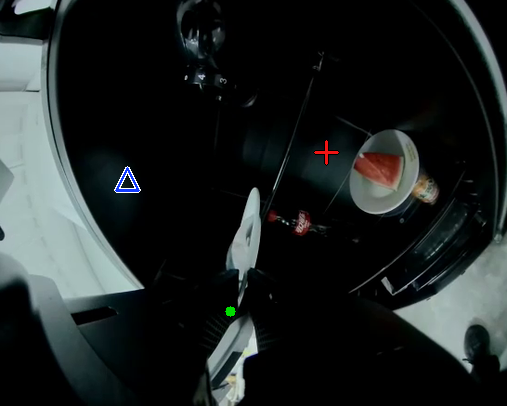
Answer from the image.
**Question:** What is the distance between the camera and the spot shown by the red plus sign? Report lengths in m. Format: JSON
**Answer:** {"result_m": 0.293}

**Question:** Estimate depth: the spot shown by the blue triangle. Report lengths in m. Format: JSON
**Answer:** {"result_m": 0.103}

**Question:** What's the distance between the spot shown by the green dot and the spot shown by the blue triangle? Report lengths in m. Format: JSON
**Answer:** {"result_m": 0.150}

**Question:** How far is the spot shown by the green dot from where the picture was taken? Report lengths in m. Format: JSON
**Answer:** {"result_m": 0.093}

